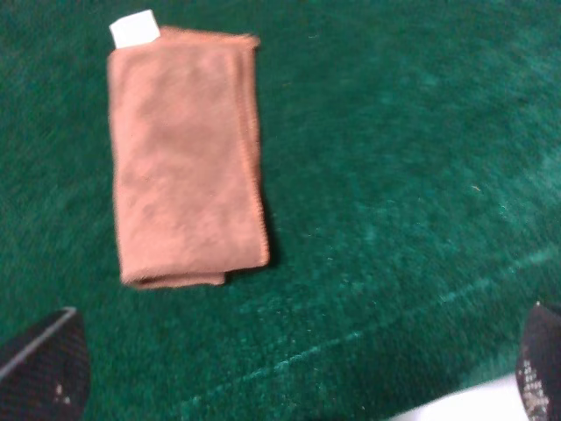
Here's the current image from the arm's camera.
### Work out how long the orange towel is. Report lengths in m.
0.176 m

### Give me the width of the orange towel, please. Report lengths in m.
0.100 m

